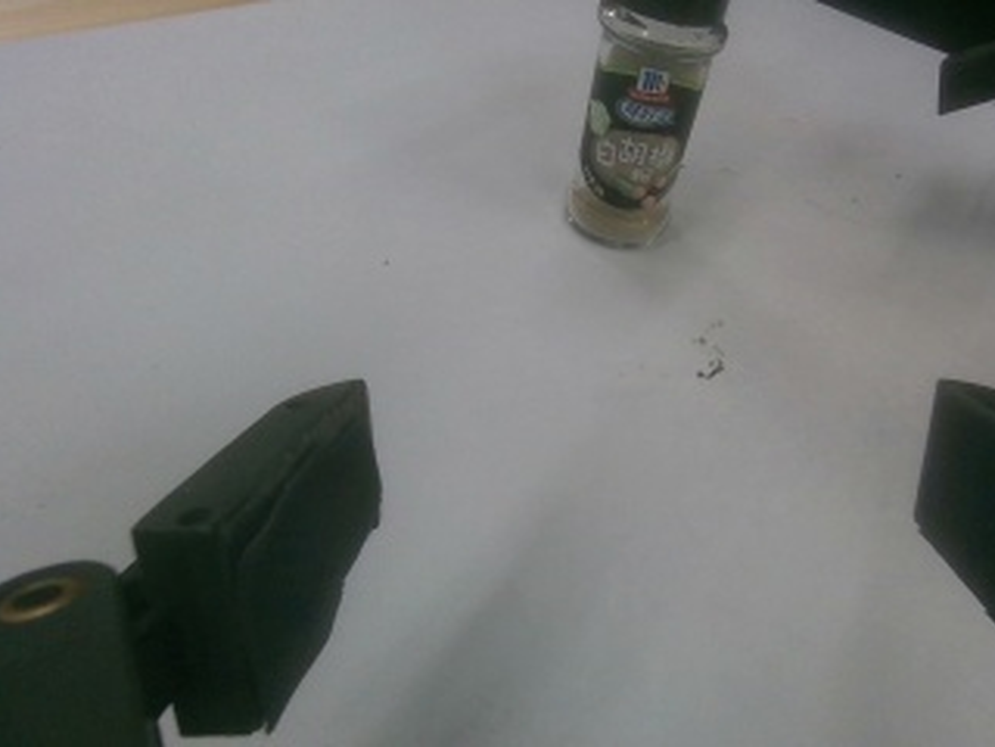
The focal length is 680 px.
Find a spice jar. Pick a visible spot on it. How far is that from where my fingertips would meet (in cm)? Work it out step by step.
Where the fingertips would meet: at (639, 418), depth: about 11.4 cm
Spice jar: at (666, 35), depth: about 20.1 cm
Ahead = object depth - fingertip depth = 20.1 - 11.4 = 8.7 cm
Right of the fingertips: about 1.6 cm
Down from the fingertips: about -10.8 cm
Total distance = sqrt(ahead^2 + right^2 + down^2) = sqrt(8.7^2 + 1.6^2 + (-10.8)^2) = 14.0 cm
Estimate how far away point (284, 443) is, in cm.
7.5
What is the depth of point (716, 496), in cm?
19.0
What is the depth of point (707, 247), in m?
0.27
